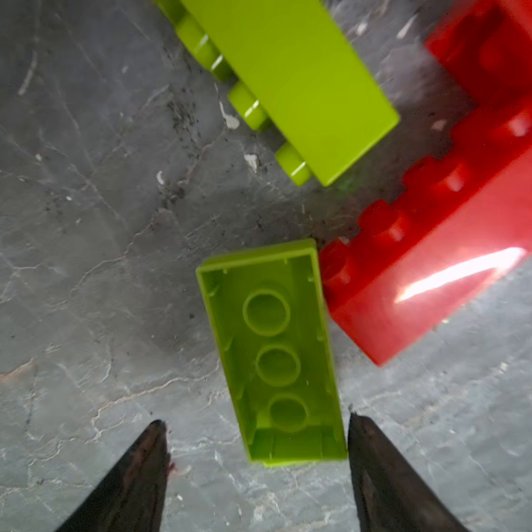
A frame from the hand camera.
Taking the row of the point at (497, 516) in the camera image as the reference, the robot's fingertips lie above it.
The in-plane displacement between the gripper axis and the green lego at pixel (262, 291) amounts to 1 millimetre right and 44 millimetres up.
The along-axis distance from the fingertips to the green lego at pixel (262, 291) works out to 11 millimetres.
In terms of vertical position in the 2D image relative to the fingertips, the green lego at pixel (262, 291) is further up.
